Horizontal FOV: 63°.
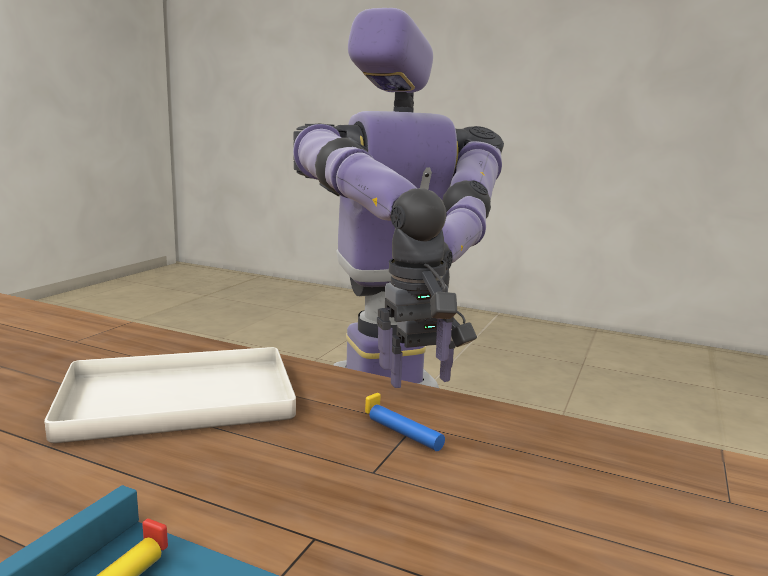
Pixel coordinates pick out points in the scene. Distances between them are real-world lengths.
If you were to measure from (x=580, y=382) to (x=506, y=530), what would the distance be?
96.65 inches

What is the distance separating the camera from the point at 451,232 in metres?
0.891

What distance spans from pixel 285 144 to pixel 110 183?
3.997 ft

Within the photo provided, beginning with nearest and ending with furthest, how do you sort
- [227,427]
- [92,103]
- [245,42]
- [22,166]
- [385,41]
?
[227,427] → [385,41] → [22,166] → [92,103] → [245,42]

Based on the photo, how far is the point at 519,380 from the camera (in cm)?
292.3

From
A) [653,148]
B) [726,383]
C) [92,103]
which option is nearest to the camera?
[726,383]

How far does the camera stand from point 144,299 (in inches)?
155.47

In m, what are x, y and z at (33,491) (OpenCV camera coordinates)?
(-0.367, 0.213, 0.650)

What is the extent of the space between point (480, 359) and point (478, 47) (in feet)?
6.044

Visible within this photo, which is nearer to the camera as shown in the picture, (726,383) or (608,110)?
(726,383)

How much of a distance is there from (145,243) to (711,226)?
12.313ft

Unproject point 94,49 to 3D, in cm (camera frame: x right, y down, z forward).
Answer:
(-185.4, -152.7, 397.7)

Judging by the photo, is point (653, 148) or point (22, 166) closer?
point (653, 148)

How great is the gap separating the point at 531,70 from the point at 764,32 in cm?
114.4

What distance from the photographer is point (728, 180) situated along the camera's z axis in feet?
10.727

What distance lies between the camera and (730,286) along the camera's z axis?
3377mm

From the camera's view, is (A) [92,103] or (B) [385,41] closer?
(B) [385,41]

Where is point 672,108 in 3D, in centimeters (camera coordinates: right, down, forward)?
(153.4, -95.5, 330.3)

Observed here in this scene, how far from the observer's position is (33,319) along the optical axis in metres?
1.174

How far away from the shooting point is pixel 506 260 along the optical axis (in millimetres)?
3863

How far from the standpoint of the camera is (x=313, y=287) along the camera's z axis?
4.381 meters

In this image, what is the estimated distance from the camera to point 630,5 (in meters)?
3.277

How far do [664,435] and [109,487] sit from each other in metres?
2.300
